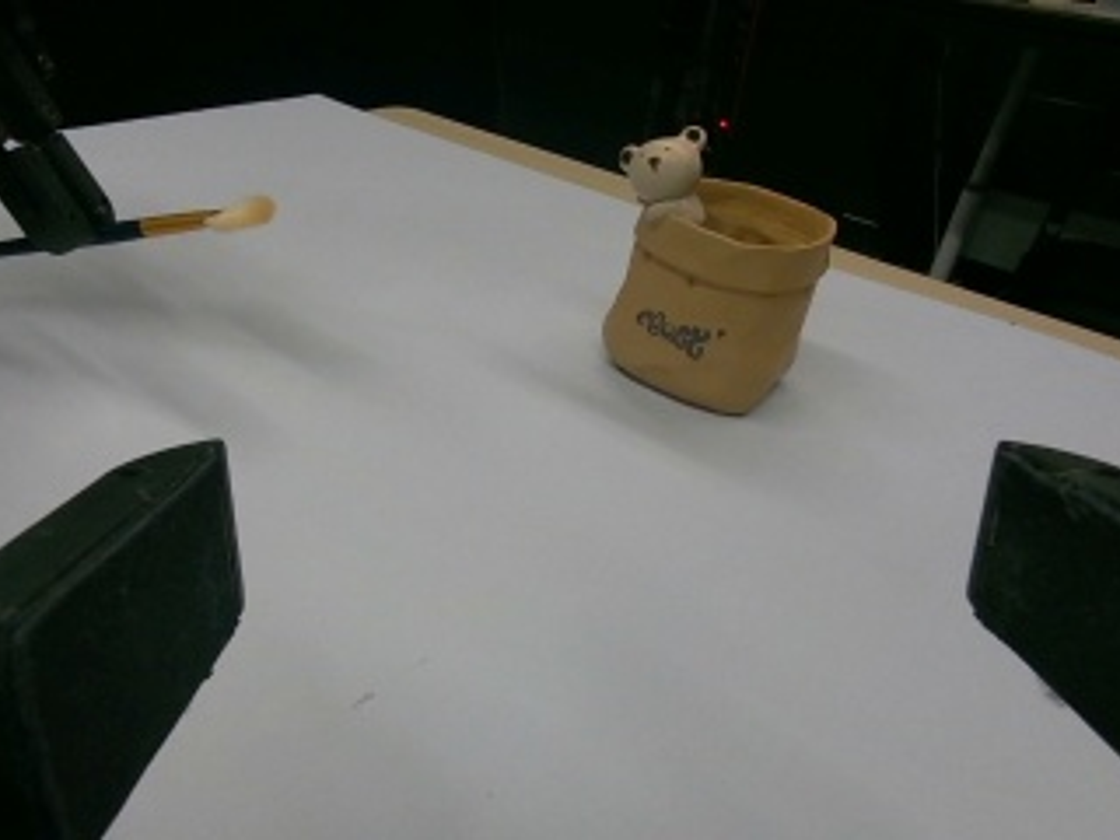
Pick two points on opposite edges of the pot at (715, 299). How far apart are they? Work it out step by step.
Real size ≈ 9.9 cm
Opposite edges: (658, 389), (734, 182)
Apparent size = √((734 - 658)² + (389 - 182)²) = 221 px
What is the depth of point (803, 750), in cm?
19.8
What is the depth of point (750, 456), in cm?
30.0
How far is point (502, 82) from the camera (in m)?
1.585
